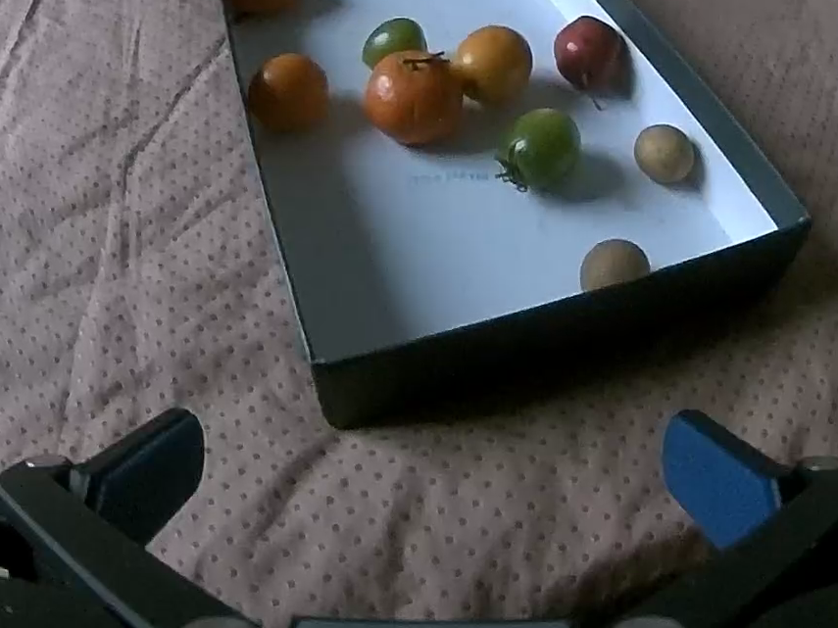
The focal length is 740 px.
(1) If the image were mirrored left-to-right, which side would the dark red apple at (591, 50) be on relative to the orange fruit at (286, 94), left or right?
Options: right | left
Solution: left
(2) Does the right side of the frame lie nearer to the orange fruit at (286, 94) than the left side does?
Options: yes | no
Solution: no
(3) If this photo were mirrored by mistake, on which side of the dark red apple would the green fruit at (395, 37) appear, left or right?
Options: left | right
Solution: right
